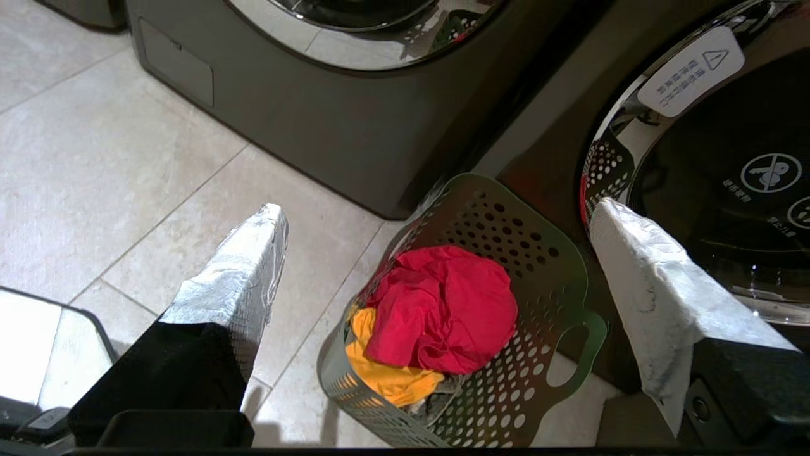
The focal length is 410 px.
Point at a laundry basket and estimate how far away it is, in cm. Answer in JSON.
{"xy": [476, 217], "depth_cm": 71.9}
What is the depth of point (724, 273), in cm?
60.7
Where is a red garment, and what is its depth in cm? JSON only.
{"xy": [443, 299], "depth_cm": 70.2}
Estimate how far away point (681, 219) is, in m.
0.575
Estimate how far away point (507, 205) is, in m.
0.673
